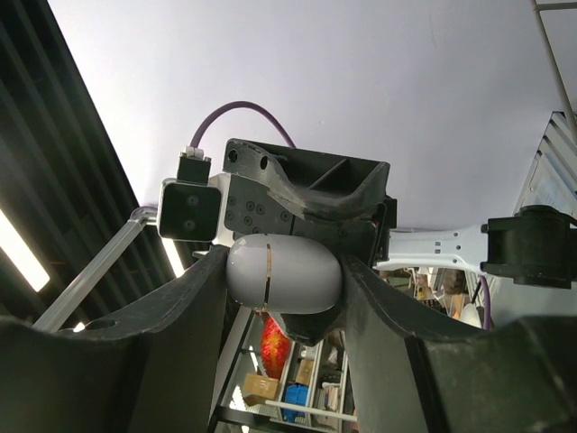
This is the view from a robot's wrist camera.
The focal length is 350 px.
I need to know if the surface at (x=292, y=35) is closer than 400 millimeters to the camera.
no
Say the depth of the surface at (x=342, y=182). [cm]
It's roughly 19 centimeters from the lens.
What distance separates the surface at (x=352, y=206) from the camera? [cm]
The camera is 14 centimeters from the surface at (x=352, y=206).
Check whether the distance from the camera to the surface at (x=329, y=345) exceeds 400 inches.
no
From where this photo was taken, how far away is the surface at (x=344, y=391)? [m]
The surface at (x=344, y=391) sits about 3.69 meters away.
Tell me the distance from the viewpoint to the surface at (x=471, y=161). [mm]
682 millimeters.
